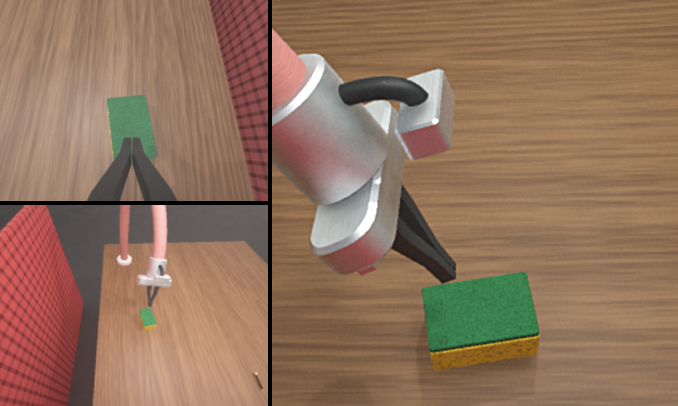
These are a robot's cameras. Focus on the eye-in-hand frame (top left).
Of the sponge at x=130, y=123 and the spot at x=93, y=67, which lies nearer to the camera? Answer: the sponge at x=130, y=123
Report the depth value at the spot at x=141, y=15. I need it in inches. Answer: 11.5 in
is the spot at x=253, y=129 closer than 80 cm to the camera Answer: yes
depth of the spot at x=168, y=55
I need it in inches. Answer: 10.8 in
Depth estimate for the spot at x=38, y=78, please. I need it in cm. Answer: 21.2 cm
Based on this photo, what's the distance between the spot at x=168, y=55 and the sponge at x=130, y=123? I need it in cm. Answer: 17.3 cm
